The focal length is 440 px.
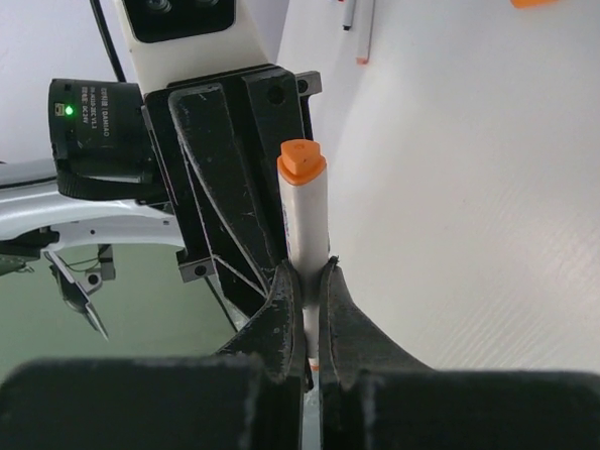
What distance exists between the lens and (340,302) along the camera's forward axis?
0.106 m

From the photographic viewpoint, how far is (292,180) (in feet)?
0.375

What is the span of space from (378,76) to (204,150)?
321 millimetres

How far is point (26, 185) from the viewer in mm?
376

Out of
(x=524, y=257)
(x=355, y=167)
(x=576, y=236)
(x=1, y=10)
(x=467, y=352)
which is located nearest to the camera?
(x=576, y=236)

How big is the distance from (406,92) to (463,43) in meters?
0.077

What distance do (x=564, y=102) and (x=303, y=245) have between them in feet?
0.701

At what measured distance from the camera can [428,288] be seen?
38.3 centimetres

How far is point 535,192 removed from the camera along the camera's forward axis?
0.893 feet

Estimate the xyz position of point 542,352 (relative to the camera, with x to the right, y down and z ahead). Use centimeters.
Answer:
(15.6, 8.2, 27.3)

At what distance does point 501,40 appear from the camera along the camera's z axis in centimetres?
29.2

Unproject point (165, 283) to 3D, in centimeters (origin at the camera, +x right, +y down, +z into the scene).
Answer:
(-48.9, 21.3, 161.7)

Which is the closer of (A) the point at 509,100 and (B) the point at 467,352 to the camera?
(A) the point at 509,100

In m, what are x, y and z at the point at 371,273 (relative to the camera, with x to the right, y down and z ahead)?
(0.079, 0.053, 0.474)

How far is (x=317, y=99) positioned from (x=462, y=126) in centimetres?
29.2

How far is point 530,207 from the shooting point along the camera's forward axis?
27.6cm

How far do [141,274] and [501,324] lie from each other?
1.434 meters

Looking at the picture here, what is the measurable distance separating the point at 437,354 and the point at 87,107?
324 mm

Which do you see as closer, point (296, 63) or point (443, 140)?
point (443, 140)

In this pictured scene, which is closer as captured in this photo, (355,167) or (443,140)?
(443,140)

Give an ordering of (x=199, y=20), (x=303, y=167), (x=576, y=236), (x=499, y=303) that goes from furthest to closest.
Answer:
(x=499, y=303), (x=576, y=236), (x=199, y=20), (x=303, y=167)

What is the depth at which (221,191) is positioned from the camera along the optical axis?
0.173 metres

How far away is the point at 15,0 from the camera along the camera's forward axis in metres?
0.639
